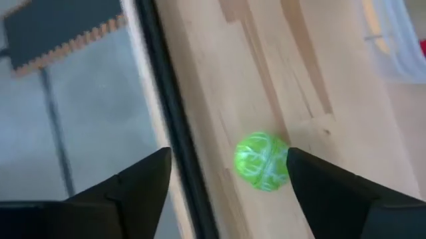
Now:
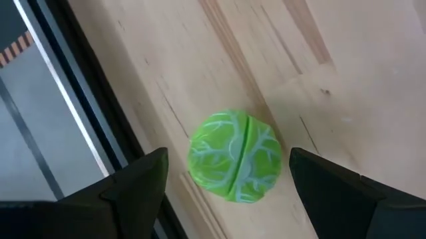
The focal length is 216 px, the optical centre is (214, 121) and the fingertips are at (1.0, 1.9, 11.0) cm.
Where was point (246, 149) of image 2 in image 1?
[271, 155]
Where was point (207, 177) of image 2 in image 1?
[246, 168]
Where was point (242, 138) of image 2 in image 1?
[270, 149]
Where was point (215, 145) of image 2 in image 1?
[255, 150]
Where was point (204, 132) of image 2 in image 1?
[249, 141]
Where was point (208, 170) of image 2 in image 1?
[247, 163]
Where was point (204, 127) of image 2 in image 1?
[249, 139]
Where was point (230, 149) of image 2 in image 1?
[263, 153]
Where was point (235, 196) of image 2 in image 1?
[261, 184]
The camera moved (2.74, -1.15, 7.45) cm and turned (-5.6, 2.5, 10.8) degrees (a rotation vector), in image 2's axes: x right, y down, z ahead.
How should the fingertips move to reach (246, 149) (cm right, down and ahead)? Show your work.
Match in image 1: (271, 155)
Lens distortion: small
Corrected for the turn = (271, 155) rotated by (5.6, -2.5, -10.8) degrees = (264, 123)
Parallax in y = 123 - 149 = -26 px
Pixels from centre = 123 - 121 = 2 px
Depth = (focal length * move down - pixels from centre * move ahead) / parallax = (216 * (-1.15) - 2 * 7.45) / (-26) = (-248.4 - 14.9) / (-26) = -263.3 / (-26) = 10.1 cm
Right of the camera = (x - centre x) * depth / focal length = (246 - 214) * 10.1 / 216 = 1.5 cm
Down from the camera = (y - centre y) * depth / focal length = (149 - 121) * 10.1 / 216 = 1.3 cm
Offset = (right, down, depth) - fingertips = (1.5, 1.3, 10.1) - (1.0, 1.9, 11.0) = (0.5, -0.6, -0.9) cm
Is that point where the fingertips would close? yes
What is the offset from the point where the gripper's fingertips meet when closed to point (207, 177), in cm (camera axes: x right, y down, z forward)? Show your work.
Match in image 1: (246, 168)
Lens distortion: small
Corrected for the turn = (246, 168) rotated by (5.6, -2.5, -10.8) degrees = (242, 140)
Parallax in y = 140 - 177 = -37 px
Pixels from centre = 140 - 121 = 19 px
Depth = (focal length * move down - pixels from centre * move ahead) / parallax = (216 * (-1.15) - 19 * 7.45) / (-37) = (-248.4 - 141.55) / (-37) = -389.95 / (-37) = 10.5 cm
Right of the camera = (x - centre x) * depth / focal length = (207 - 214) * 10.5 / 216 = -0.3 cm
Down from the camera = (y - centre y) * depth / focal length = (177 - 121) * 10.5 / 216 = 2.7 cm
Offset = (right, down, depth) - fingertips = (-0.3, 2.7, 10.5) - (1.0, 1.9, 11.0) = (-1.3, 0.8, -0.5) cm
Is that point where the fingertips would close? yes
